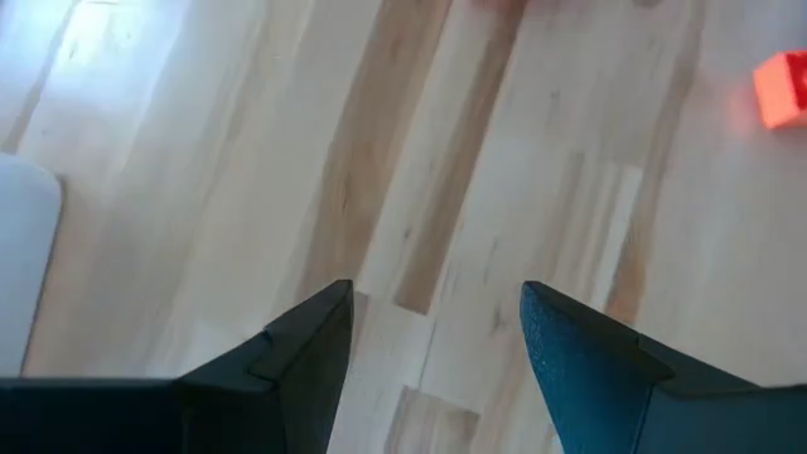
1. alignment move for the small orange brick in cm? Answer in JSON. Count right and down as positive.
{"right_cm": 17.2, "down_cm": -5.9}
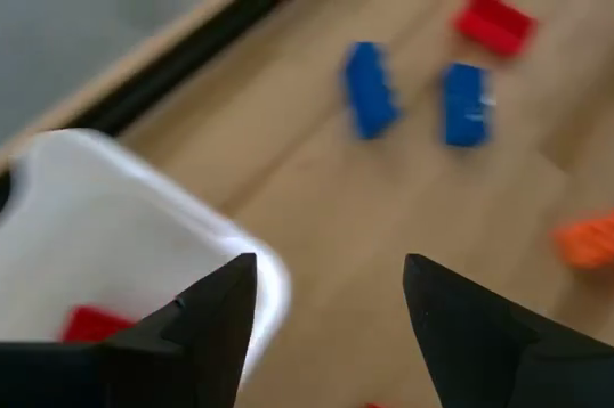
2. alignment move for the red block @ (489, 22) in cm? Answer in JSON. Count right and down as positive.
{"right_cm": 14.9, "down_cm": -9.9}
